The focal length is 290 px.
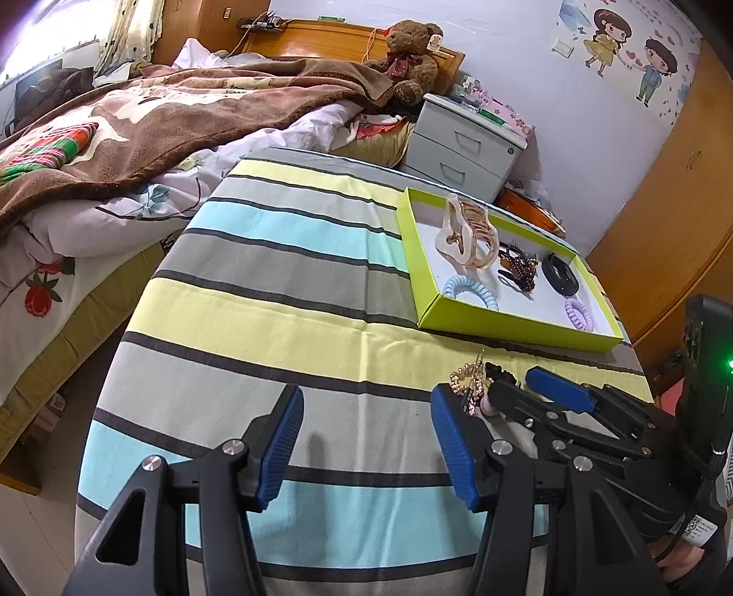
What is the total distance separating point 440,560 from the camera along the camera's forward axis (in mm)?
100

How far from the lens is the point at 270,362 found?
0.500ft

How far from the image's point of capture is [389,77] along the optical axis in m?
0.949

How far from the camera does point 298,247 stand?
21.9cm

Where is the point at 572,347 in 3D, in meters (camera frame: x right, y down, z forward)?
(0.210, 0.047, 0.239)

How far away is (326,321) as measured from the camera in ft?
0.595

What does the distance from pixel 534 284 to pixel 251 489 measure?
325mm

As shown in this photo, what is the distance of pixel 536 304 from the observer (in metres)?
0.267

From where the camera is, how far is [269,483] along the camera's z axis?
0.067 metres

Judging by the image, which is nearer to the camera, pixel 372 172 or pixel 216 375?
pixel 216 375

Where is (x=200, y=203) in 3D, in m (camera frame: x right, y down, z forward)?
(-0.249, -0.146, 0.373)

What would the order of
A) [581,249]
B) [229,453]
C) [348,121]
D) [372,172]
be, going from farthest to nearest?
[581,249] → [348,121] → [372,172] → [229,453]

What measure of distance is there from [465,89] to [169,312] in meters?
1.374

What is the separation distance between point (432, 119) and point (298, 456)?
1086 millimetres

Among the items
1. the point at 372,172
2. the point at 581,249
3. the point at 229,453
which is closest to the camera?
the point at 229,453

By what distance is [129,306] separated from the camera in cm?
38.5

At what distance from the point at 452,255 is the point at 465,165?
86.4cm

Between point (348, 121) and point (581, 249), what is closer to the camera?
point (348, 121)

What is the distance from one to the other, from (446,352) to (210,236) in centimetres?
19.7

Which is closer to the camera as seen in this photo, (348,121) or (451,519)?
(451,519)

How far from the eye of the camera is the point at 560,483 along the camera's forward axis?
0.184 feet

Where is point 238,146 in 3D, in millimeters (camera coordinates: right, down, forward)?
(-227, -273, 433)

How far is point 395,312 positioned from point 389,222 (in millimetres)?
114
